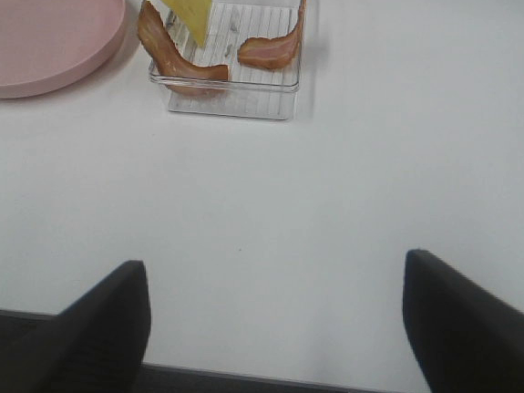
1. Needed: the hand-frame displacement taking the fingertips to the cheese square @ (x=185, y=2). Roughly is fine. Reply in plain English.
In gripper coordinates, the offset from the fingertips to the cheese square @ (x=185, y=2) is 76 millimetres left, 64 millimetres up and 384 millimetres forward.
